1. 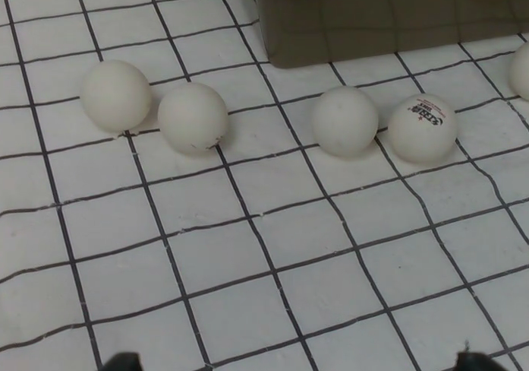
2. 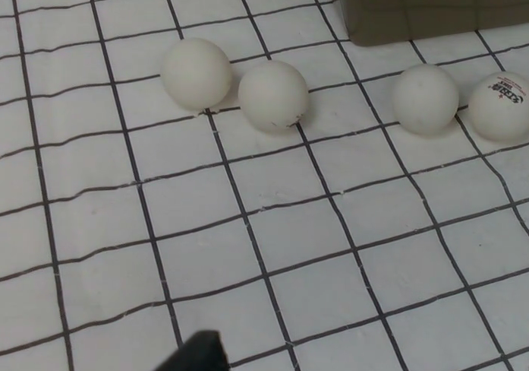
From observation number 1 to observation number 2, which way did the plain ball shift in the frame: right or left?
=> right
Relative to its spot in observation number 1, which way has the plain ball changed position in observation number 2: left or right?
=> right
